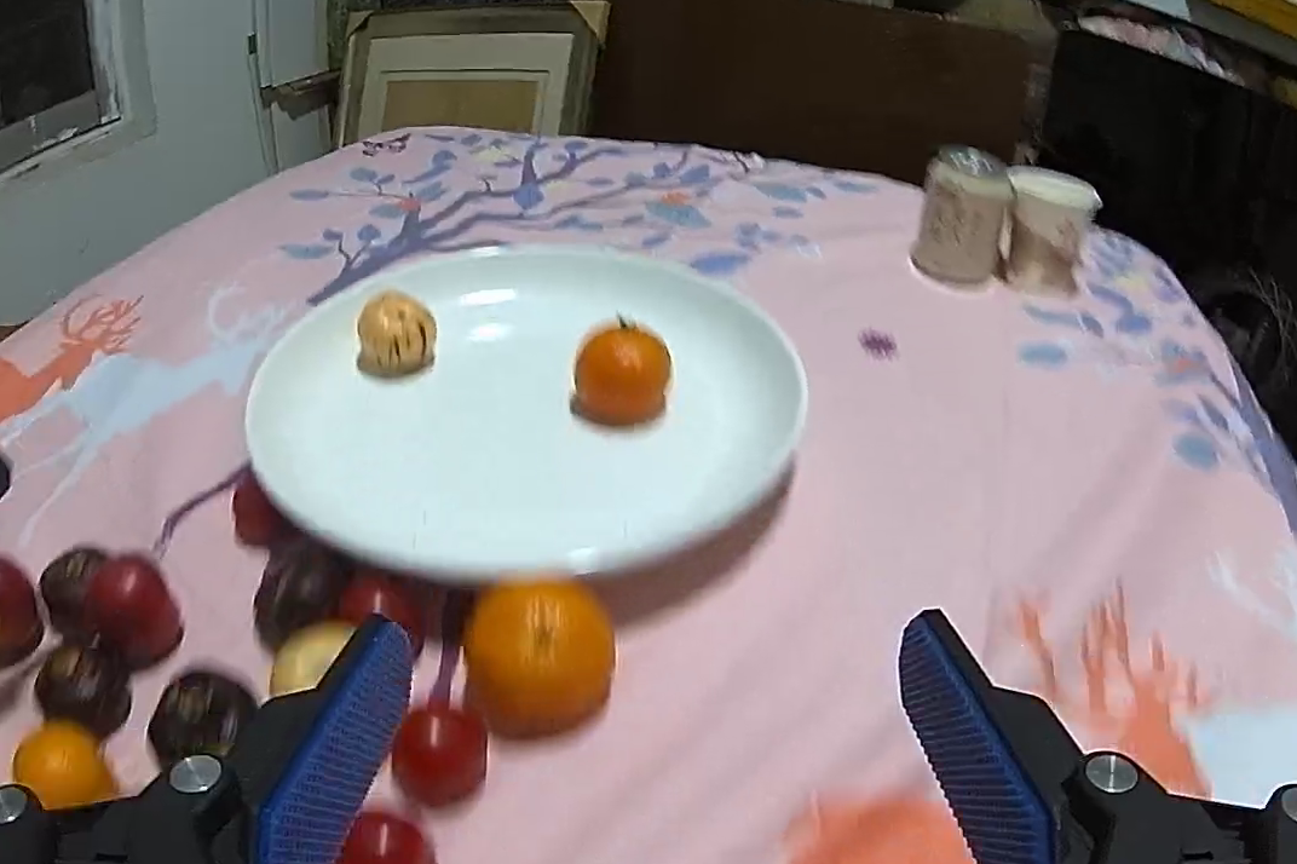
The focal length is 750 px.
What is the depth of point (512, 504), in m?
0.30
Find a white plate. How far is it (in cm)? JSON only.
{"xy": [461, 471], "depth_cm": 31.5}
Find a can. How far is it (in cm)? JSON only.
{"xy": [966, 188], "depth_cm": 47.5}
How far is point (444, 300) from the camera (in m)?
0.41
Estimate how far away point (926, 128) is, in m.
1.25
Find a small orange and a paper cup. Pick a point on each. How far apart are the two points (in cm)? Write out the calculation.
Small orange: at (535, 635), depth ≈ 21.3 cm
Paper cup: at (1053, 209), depth ≈ 46.5 cm
Offset in the image plane ≈ 38.6 cm
Depth offset = 46.5 - 21.3 = 25.2 cm
Total distance = √(offset in the image plane² + depth offset²) = √(38.6² + 25.2²) = 46.1 cm
